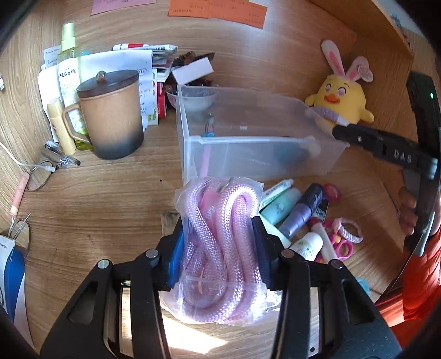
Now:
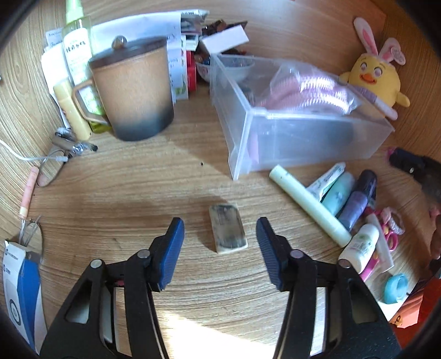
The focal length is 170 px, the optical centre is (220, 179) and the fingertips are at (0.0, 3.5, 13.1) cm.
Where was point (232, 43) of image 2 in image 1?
[198, 74]
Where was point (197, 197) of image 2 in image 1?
[154, 206]
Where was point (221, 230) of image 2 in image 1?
[168, 231]
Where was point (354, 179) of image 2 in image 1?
[300, 193]
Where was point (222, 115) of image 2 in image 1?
[181, 140]
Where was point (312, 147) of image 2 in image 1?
[260, 166]
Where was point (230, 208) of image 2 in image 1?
[177, 214]
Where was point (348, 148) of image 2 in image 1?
[302, 165]
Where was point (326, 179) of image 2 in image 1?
[268, 193]
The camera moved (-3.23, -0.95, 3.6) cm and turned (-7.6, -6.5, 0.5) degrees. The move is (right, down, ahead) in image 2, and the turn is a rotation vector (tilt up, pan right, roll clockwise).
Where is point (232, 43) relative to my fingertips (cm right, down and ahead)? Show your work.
Same point in image 1: (198, 74)
Lens distortion: too large to triangulate
Estimated depth: about 20.7 cm
Right of the camera: about 1.9 cm
Down from the camera: about -21.6 cm
From the fingertips = (right, down, depth) - fingertips = (1.9, -21.6, 20.7) - (0.0, 3.5, 13.1) = (1.9, -25.1, 7.6) cm
Would closing now pinch that exact spot? no
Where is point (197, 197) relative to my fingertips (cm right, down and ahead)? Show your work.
Same point in image 1: (154, 206)
Lens distortion: too large to triangulate
Estimated depth: about 15.2 cm
Right of the camera = (x - centre x) * depth / focal length = (197 - 220) * 15.2 / 170 = -2.1 cm
Down from the camera = (y - centre y) * depth / focal length = (197 - 179) * 15.2 / 170 = 1.6 cm
From the fingertips = (right, down, depth) - fingertips = (-2.1, 1.6, 15.2) - (0.0, 3.5, 13.1) = (-2.1, -1.9, 2.1) cm
Would closing now pinch that exact spot? no
